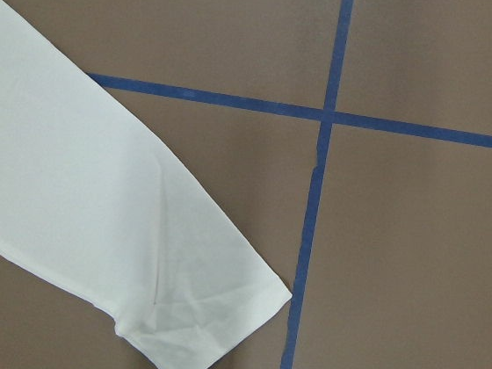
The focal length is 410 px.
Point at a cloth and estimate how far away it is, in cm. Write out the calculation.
Location: (106, 217)
Opposite edges: (35, 274), (156, 136)
Span in pixels = √((156 - 35)² + (274 - 136)²) = 184 px
Actual span ≈ 15.8 cm
Distance from the camera = focal length · actual span / span in pixels = 410 · 15.8 / 184 = 35.2 cm
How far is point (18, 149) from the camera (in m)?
0.351
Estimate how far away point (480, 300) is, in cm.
33.9
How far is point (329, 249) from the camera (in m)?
0.343
